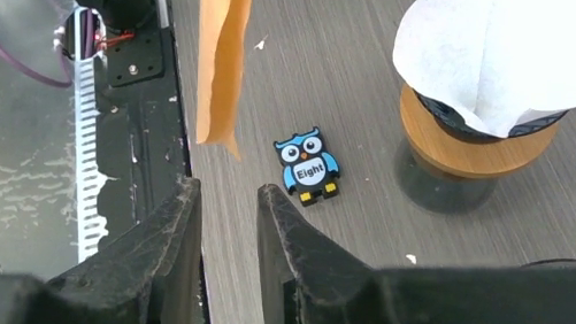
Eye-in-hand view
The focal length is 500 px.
**Question:** does the tool need to go right to center on the white filter at pixel (505, 41)
a. Yes
b. No
**Answer:** a

**Question:** Can you tell how far the white filter at pixel (505, 41) is from the camera?
a. 11.2 centimeters
b. 27.6 centimeters
c. 17.6 centimeters
d. 7.2 centimeters
**Answer:** b

